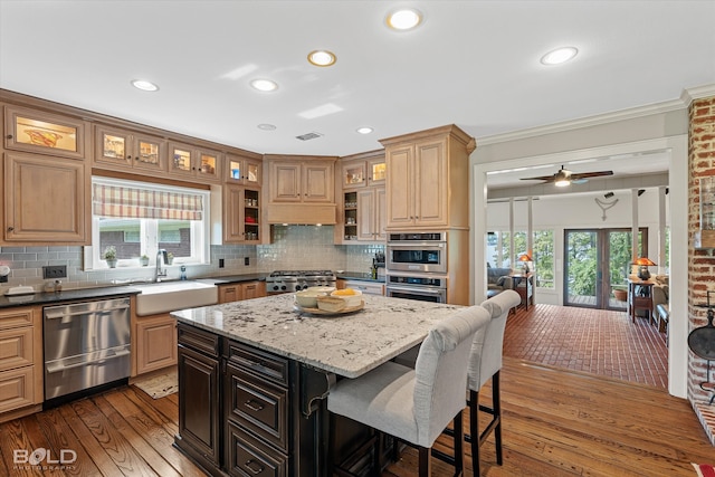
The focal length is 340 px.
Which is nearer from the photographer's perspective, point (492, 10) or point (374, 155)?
point (492, 10)

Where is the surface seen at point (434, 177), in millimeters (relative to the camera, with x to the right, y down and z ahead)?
(800, -643, 3590)

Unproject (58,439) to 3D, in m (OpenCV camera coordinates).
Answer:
(-2.06, 1.39, 2.37)

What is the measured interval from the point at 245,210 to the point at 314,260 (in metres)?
1.26

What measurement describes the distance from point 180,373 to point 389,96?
2499 millimetres

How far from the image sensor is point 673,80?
8.29 ft

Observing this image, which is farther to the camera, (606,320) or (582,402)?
(606,320)

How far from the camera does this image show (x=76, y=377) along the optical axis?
9.46ft

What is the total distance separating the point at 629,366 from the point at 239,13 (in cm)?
476

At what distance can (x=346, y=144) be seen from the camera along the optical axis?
4.17m

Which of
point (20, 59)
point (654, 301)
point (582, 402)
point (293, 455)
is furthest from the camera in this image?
point (654, 301)

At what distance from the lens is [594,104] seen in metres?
2.94

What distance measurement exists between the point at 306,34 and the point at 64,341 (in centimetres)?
304

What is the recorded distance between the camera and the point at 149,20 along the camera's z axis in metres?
1.83

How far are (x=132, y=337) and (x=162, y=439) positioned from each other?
1218mm

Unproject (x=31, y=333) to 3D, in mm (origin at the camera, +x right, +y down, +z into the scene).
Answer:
(-2527, 737, 2664)

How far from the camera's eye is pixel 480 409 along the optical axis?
6.80 ft

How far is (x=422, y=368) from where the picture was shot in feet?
4.49

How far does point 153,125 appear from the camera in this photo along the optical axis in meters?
3.49

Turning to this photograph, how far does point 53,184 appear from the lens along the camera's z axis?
116 inches

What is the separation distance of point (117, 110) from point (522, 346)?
16.9ft

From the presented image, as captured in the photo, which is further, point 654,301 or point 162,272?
point 654,301

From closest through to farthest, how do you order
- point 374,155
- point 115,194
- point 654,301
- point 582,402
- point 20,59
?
point 20,59
point 582,402
point 115,194
point 374,155
point 654,301
